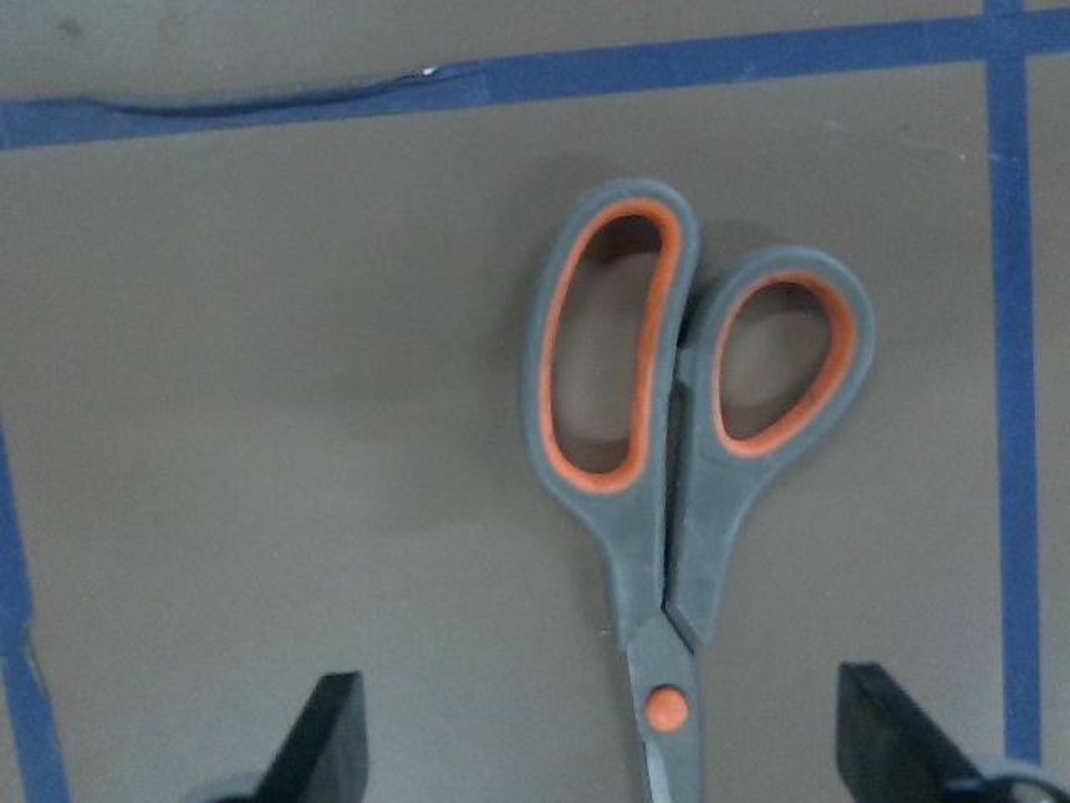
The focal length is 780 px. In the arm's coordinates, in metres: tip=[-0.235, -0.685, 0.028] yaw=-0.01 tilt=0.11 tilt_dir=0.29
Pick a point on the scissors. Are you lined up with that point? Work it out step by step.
Scissors: pixel (666, 567)
Where the gripper would land: (577, 636)
Offset right in the image: about 0.021 m
Offset up in the image: about 0.018 m
Image right, in the arm's axes = (cos(yaw), sin(yaw)) = (cos(-0.01), sin(-0.01)) = (1.000, -0.010)
Image up, in the arm's axes = (-sin(yaw), cos(yaw)) = (0.010, 1.000)
Move = offset right * image right + offset up * image up = 0.021 * (1.000, -0.010) + 0.018 * (0.010, 1.000) = (0.021, 0.018) m
Target = tip + move = (-0.235, -0.685) + (0.021, 0.018) = (-0.214, -0.667) m
Length of the move = sqrt(0.021^2 + 0.018^2) = 0.028 m
Lined up (within 0.02 m)? 0.028 >= 0.02, so no
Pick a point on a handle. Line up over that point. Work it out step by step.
Handle: pixel (619, 502)
Where the gripper would land: (577, 636)
Offset right in the image: about 0.009 m
Offset up in the image: about 0.034 m
Image right, in the arm's axes = (cos(yaw), sin(yaw)) = (cos(-0.01), sin(-0.01)) = (1.000, -0.010)
Image up, in the arm's axes = (-sin(yaw), cos(yaw)) = (0.010, 1.000)
Move = offset right * image right + offset up * image up = 0.009 * (1.000, -0.010) + 0.034 * (0.010, 1.000) = (0.009, 0.034) m
Target = tip + move = (-0.235, -0.685) + (0.009, 0.034) = (-0.226, -0.651) m
Length of the move = sqrt(0.009^2 + 0.034^2) = 0.035 m
Lined up before the move (within 0.02 m)? 0.035 >= 0.02, so no
